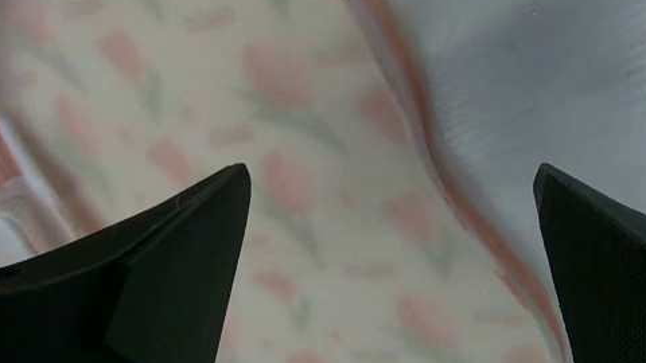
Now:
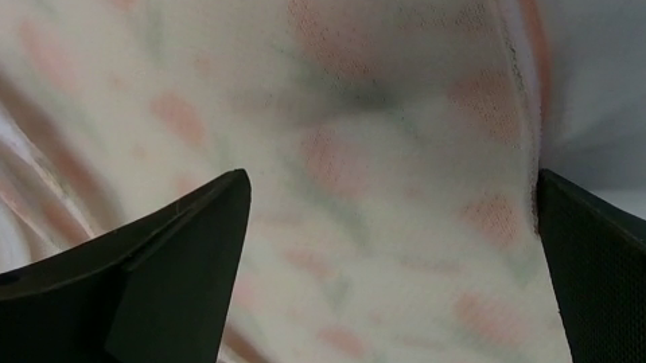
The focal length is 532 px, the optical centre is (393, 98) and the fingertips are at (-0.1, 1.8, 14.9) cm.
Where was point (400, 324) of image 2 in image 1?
[356, 339]
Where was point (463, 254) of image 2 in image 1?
[394, 255]
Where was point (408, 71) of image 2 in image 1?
[326, 97]
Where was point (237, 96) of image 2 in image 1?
[212, 135]
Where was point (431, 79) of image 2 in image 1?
[342, 101]
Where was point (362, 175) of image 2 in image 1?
[308, 189]
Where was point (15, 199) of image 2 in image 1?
[38, 240]
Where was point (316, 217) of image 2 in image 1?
[278, 235]
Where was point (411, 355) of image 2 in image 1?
out of view
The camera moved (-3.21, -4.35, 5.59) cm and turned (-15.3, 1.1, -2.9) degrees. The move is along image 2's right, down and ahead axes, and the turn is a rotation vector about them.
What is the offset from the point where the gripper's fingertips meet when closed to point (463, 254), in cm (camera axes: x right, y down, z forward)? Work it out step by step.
In image 1: (394, 255)
Lens distortion: small
With the camera's turn undone = (394, 255) rotated by (15.3, -1.1, 2.9) degrees = (380, 108)
Disparity in y = 108 - 254 = -146 px
Pixels from centre = 108 - 98 = 10 px
Depth = (focal length · move down - pixels from centre · move ahead) / disparity = (532 · (-4.35) - 10 · 5.59) / (-146) = (-2314.2 - 55.9) / (-146) = -2370.1 / (-146) = 16.2 cm
Right of the camera = (x - centre x) · depth / focal length = (463 - 393) · 16.2 / 532 = 2.1 cm
Down from the camera = (y - centre y) · depth / focal length = (254 - 98) · 16.2 / 532 = 4.8 cm
Offset = (right, down, depth) - fingertips = (2.1, 4.8, 16.2) - (-0.1, 1.8, 14.9) = (2.2, 3.0, 1.3) cm
If I closed now, would that point be between the fingertips? no
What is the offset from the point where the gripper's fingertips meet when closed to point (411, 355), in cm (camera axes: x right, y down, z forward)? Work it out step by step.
In image 1: out of view, so can't triangulate
Depth by eye ≈ 21.6 cm
Right of the camera ≈ 0.7 cm
Down from the camera ≈ 10.6 cm
Offset = (right, down, depth) - fingertips = (0.7, 10.6, 21.6) - (-0.1, 1.8, 14.9) = (0.8, 8.8, 6.7) cm
If I closed now, would that point be between the fingertips? no
